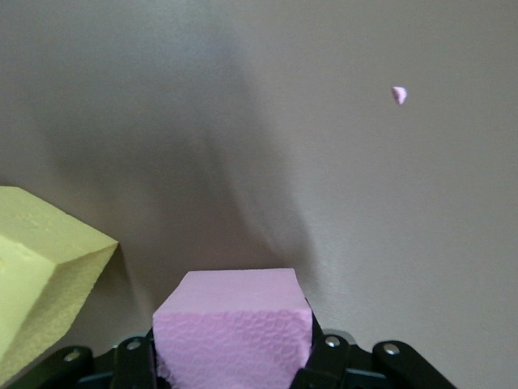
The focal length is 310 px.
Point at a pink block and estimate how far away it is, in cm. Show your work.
Pixel: (232, 328)
Edges: (153, 329), (311, 329)
Size in pixels = 311 - 153 = 158 px
Physical size ≈ 5.7 cm
Depth = focal length * physical size / size in pixels = 310 * 5.7 / 158 = 11.2 cm
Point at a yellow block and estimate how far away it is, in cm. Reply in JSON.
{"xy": [54, 257], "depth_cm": 12.1}
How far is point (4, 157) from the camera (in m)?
0.167
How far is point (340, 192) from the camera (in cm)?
18.1
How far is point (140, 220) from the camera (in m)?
0.173
